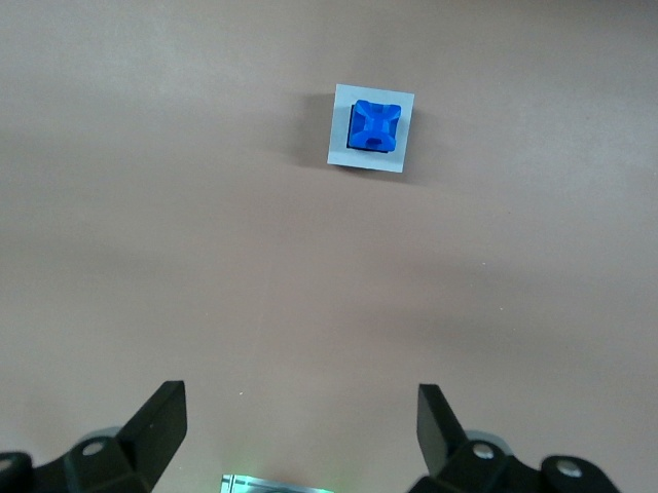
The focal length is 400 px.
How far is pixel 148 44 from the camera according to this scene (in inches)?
19.90

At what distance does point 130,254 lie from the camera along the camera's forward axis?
0.573 meters

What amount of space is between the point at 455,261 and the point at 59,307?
0.597 meters

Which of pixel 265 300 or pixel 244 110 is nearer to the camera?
pixel 244 110

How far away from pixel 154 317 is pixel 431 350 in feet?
1.399

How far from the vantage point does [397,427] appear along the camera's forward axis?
64.8 centimetres

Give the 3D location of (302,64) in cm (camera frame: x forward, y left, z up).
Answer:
(51.2, 4.0, 23.8)

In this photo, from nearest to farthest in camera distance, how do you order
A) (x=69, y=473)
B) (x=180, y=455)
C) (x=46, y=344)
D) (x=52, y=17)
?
(x=69, y=473) < (x=52, y=17) < (x=46, y=344) < (x=180, y=455)

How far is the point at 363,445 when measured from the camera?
25.82 inches

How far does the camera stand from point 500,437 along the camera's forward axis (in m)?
0.654

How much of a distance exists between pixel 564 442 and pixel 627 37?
616mm

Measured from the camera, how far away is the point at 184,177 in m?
0.547

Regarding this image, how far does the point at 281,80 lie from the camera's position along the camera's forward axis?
517 mm

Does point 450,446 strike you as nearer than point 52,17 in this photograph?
Yes

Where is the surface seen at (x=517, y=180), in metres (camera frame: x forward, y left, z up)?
(0.551, -0.257, 0.094)

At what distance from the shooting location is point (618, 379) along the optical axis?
62.8 cm

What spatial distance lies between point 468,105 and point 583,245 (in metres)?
0.269
